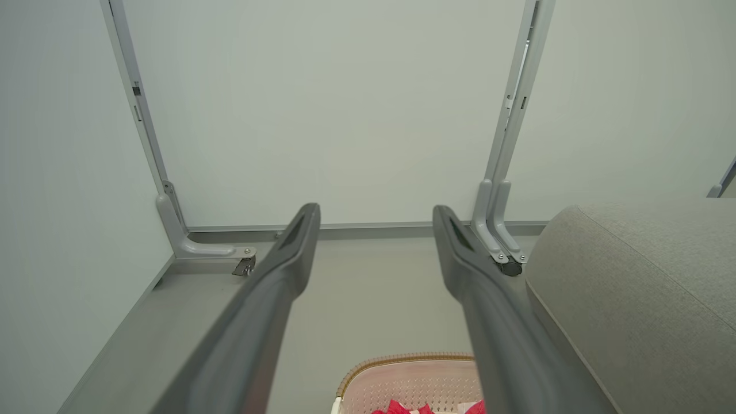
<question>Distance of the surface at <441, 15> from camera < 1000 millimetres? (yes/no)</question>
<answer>yes</answer>
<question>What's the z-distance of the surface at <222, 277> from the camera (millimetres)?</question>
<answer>794 millimetres</answer>
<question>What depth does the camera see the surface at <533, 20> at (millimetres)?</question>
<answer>713 millimetres</answer>
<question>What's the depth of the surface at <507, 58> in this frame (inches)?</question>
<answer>29.2 inches</answer>
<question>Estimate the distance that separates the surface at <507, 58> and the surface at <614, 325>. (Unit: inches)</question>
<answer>25.9 inches</answer>
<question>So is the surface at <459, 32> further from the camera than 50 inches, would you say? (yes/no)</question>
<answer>no</answer>
